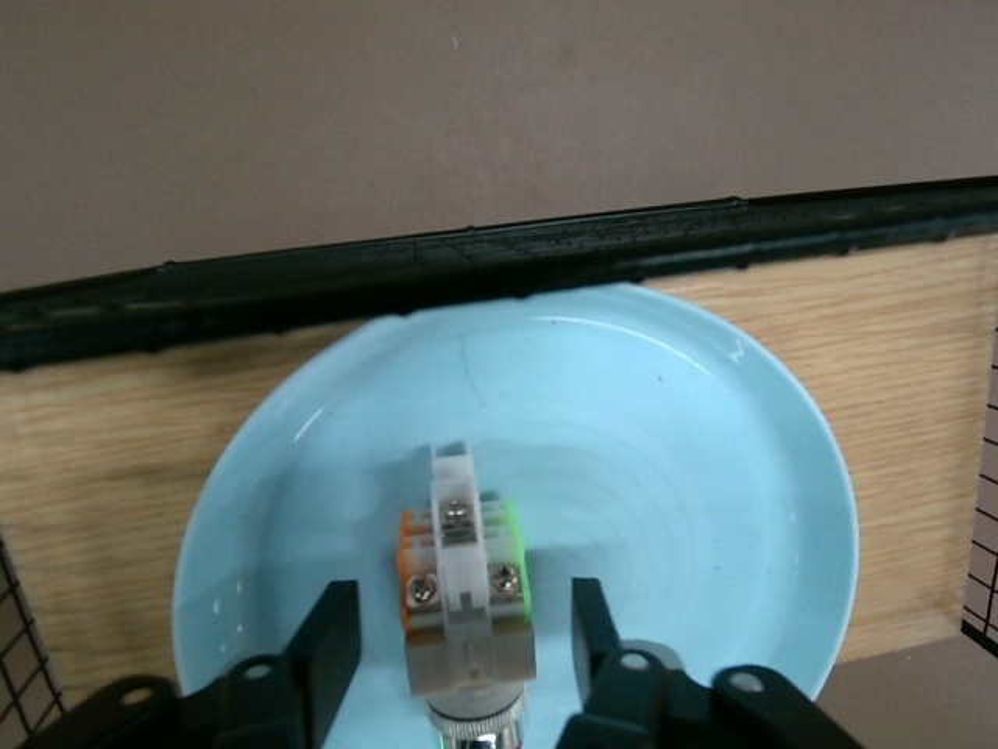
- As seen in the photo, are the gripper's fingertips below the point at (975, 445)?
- Yes.
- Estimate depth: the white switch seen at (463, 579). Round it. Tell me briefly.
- Around 0.14 m.
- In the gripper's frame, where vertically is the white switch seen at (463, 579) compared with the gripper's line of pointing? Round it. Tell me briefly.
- Just 0.02 m up.
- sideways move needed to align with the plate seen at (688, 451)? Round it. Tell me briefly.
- About 0.07 m to the right.
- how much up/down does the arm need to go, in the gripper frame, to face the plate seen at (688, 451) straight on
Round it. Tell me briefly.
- 0.04 m up relative to the gripper axis.
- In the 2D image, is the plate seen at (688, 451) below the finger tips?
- No.
